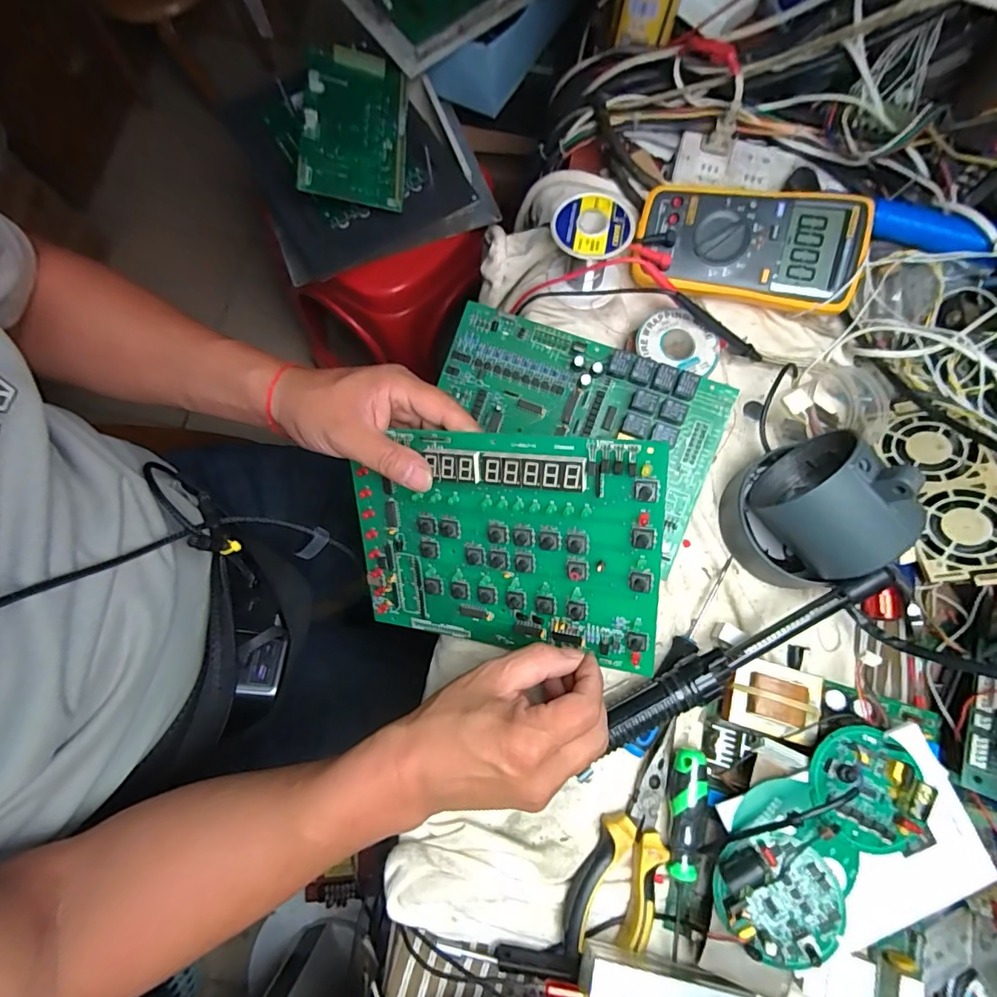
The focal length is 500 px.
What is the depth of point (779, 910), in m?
0.30
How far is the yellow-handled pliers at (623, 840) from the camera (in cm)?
33.7
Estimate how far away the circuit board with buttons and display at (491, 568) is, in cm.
33.7
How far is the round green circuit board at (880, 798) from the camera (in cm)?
31.3
